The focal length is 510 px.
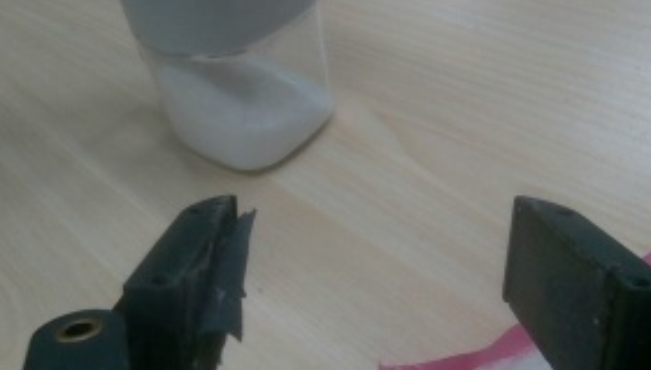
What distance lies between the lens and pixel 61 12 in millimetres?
401

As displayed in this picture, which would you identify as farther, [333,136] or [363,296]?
[333,136]

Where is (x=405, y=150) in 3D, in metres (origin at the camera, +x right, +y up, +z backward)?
(0.039, 0.017, -0.248)

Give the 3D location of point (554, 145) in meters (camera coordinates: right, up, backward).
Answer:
(0.109, 0.019, -0.239)

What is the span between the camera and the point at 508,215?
0.213 meters

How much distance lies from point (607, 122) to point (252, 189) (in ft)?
0.579

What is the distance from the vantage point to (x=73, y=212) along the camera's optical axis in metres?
0.241

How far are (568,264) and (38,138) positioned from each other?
0.960ft

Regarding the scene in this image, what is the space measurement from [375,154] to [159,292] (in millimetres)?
188

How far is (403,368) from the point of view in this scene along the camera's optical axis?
0.486 feet

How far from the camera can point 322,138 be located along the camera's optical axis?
261 mm

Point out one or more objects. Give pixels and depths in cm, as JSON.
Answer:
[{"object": "jar", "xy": [222, 36], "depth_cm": 19.4}]

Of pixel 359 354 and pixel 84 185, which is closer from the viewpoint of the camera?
pixel 359 354

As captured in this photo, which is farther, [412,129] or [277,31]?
[412,129]

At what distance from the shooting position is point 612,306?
66 millimetres

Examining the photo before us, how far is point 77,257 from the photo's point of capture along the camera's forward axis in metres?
0.222

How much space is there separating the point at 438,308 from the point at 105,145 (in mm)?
197

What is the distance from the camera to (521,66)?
28.7 centimetres
